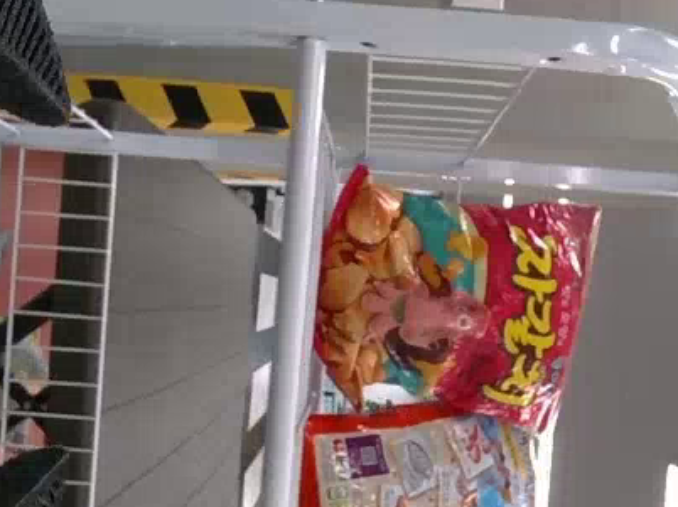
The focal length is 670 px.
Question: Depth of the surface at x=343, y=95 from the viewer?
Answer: About 1.55 meters from the camera.

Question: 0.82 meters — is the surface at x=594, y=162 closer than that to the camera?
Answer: nope

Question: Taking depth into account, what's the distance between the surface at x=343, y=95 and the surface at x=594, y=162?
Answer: ~0.64 meters

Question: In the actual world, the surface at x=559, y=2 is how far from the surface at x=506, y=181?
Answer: 1.19 meters

